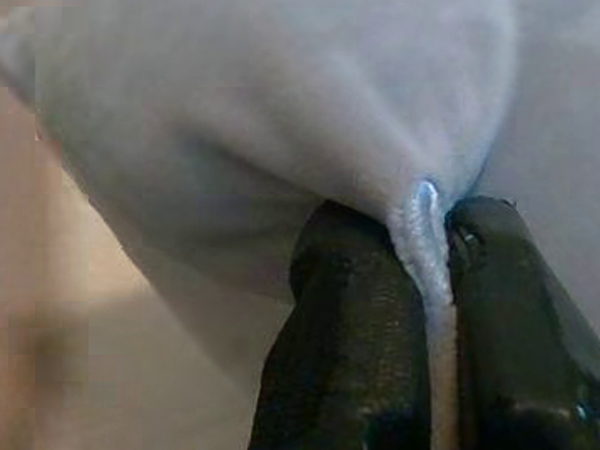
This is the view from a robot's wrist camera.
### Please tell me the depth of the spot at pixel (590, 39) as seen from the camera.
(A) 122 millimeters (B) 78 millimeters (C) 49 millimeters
(A)

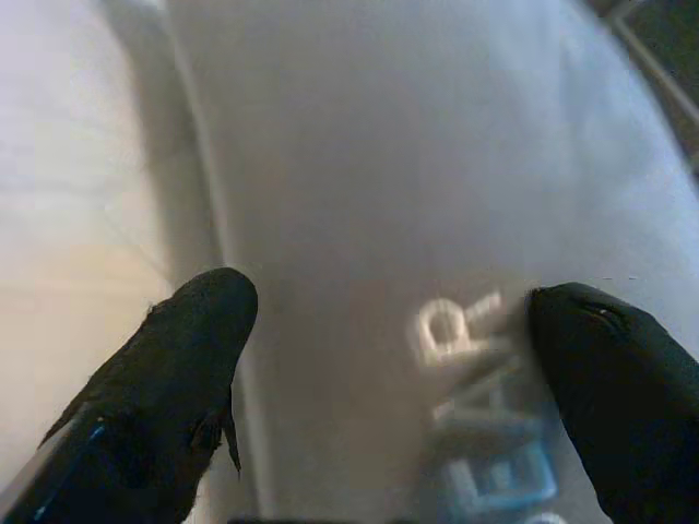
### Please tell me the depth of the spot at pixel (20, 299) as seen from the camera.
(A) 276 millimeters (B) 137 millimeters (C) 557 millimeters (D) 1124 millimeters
(B)

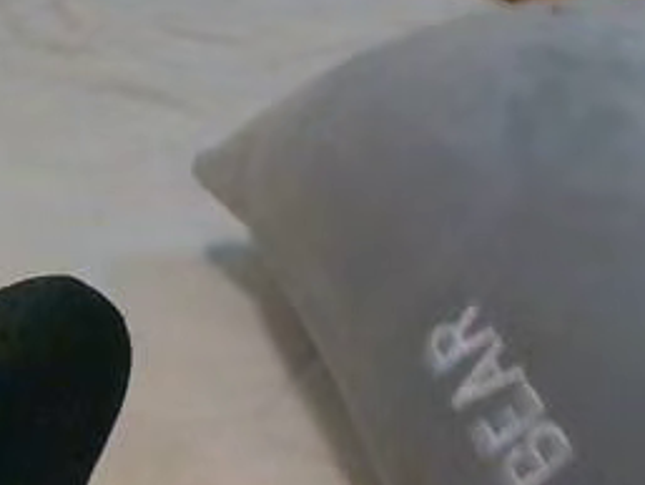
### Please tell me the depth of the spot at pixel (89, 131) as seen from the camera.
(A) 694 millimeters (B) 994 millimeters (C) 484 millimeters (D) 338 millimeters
(A)

